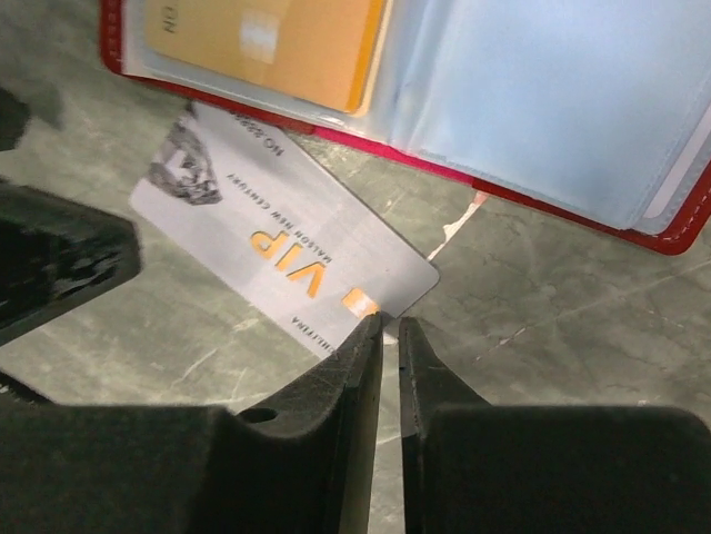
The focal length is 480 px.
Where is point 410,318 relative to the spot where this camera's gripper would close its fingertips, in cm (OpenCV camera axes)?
(0.6, -0.3, -0.8)

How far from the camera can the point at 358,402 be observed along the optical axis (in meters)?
0.086

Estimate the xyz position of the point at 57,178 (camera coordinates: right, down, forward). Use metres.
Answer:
(-0.093, -0.028, 0.161)

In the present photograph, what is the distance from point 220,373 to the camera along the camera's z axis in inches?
7.27

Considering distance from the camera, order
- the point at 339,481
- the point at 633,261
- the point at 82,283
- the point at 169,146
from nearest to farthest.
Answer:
the point at 339,481 < the point at 82,283 < the point at 633,261 < the point at 169,146

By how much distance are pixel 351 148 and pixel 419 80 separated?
28 millimetres

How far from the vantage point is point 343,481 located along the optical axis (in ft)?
0.227

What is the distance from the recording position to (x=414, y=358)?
103mm

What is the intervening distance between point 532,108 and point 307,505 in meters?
0.090

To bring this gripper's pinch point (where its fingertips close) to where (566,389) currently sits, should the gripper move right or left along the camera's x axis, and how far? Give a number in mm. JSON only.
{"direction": "right", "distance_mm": 57}

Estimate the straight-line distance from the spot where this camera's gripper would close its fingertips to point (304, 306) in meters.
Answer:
0.029

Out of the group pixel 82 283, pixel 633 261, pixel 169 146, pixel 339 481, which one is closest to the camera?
pixel 339 481

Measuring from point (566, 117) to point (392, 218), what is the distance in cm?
5.4

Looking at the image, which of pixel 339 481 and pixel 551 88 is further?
pixel 551 88

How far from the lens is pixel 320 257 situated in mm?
149

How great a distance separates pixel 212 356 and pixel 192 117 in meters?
0.086

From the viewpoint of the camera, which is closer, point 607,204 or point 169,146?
point 607,204

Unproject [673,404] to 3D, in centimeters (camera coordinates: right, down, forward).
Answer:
(10.0, 4.3, 14.2)

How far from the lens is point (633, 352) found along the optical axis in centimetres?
13.7

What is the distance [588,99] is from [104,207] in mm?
145

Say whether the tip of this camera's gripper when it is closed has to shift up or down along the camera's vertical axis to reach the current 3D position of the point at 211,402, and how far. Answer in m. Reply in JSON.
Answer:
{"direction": "down", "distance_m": 0.034}

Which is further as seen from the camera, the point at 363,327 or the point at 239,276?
the point at 239,276

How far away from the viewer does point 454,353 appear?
153mm

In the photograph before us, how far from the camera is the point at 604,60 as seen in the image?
0.095m

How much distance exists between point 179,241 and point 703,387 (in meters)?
0.170

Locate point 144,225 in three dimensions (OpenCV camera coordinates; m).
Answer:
(-0.067, -0.013, 0.161)

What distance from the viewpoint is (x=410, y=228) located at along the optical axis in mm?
138
